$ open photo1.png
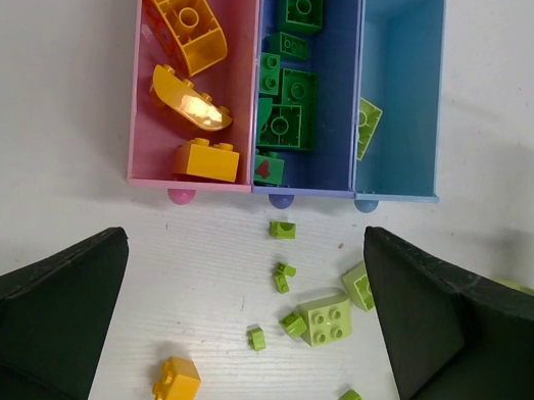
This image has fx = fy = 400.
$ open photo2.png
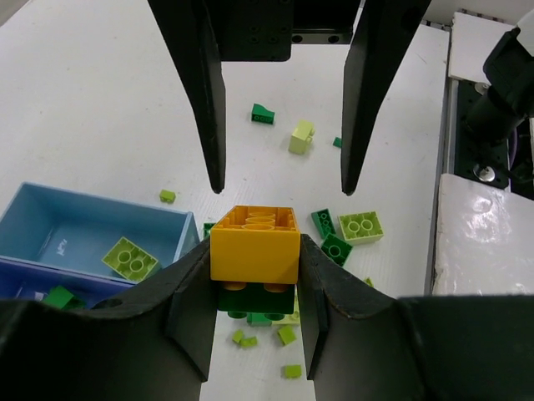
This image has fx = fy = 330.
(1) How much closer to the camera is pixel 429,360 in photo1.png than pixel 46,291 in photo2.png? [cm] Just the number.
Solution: 23.2
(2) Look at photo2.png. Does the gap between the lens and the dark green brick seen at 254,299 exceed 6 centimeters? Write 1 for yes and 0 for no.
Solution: 1
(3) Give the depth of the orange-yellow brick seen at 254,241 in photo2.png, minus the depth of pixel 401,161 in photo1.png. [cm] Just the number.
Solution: -22.4
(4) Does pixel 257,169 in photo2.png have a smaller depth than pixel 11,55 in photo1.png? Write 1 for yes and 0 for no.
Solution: 0
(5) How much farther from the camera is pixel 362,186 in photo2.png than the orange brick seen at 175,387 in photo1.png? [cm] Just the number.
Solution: 14.2
